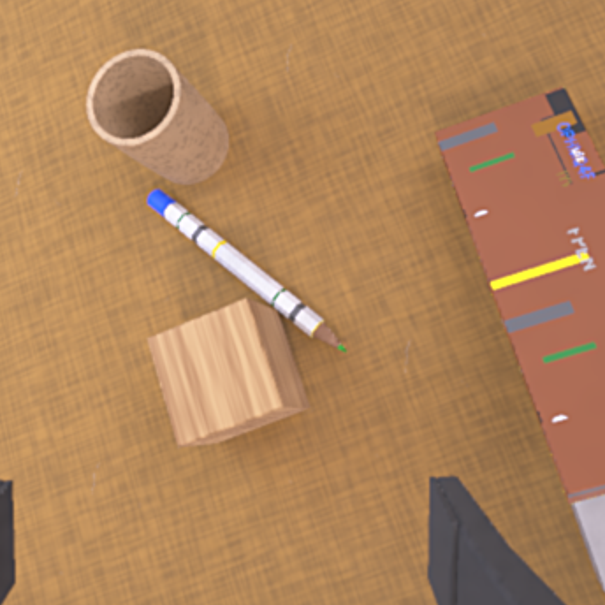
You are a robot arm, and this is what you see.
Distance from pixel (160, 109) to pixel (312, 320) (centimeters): 14.2cm
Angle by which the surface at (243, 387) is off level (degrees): 0 degrees
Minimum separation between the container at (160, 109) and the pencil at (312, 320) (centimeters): 0.7cm
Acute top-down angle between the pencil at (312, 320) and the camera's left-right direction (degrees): 39 degrees
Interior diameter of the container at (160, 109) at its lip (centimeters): 4.1cm
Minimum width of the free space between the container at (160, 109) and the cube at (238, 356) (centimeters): 8.1cm
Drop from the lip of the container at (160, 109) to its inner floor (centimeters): 6.4cm
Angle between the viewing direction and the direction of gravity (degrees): 16 degrees
